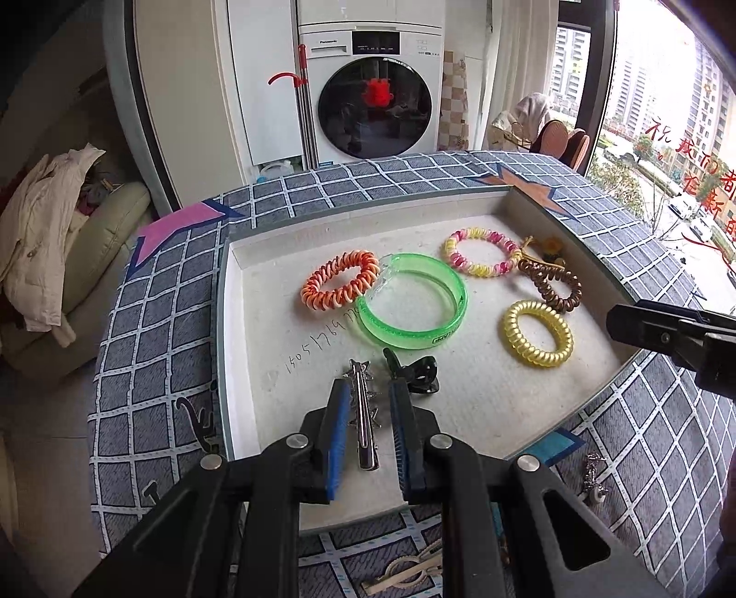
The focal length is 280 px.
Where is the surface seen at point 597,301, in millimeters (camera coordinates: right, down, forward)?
(199, -11, 190)

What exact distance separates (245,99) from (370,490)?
4.172ft

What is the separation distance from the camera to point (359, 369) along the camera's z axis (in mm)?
158

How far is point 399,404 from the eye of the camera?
99mm

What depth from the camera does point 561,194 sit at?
329 mm

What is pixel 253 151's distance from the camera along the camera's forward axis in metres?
1.004

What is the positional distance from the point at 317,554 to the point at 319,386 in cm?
9.7

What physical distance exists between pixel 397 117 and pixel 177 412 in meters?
1.279

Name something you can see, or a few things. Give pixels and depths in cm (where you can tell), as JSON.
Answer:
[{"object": "pale hair clip", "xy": [404, 570]}, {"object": "green bangle", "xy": [414, 299]}, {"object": "white tray", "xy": [230, 322], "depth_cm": 17.0}, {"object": "brown coil", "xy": [568, 299], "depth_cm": 18.5}, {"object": "orange coil", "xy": [340, 285]}, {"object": "silver star hair clip", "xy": [363, 423], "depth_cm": 13.7}]

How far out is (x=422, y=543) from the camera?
0.349ft

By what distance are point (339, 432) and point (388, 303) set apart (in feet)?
0.409

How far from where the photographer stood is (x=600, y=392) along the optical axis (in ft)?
0.377

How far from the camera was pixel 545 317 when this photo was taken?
183 mm

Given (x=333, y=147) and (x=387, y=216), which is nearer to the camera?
(x=387, y=216)

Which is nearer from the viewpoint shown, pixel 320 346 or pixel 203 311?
pixel 320 346

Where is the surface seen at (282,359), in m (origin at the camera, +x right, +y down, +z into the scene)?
(-0.056, 0.028, 0.173)

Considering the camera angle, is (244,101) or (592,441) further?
(244,101)

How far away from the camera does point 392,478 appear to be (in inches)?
5.03
